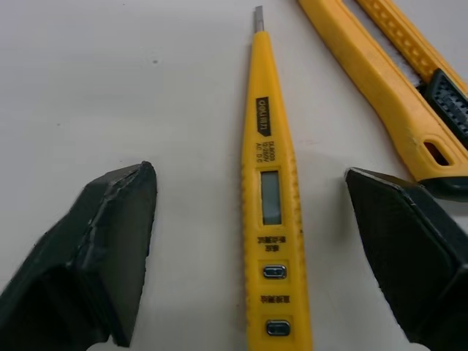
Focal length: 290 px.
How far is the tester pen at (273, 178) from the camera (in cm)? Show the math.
Physical size ≈ 1.7 cm
Edge pixels: (242, 180), (297, 178)
Size in the image = √((297 - 242)² + (180 - 178)²) = 55 px
Depth = focal length × physical size / size in the image = 290 × 1.7 / 55 = 9.0 cm
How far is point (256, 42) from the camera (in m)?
0.118
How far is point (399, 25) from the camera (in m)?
0.121
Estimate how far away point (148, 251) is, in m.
0.089
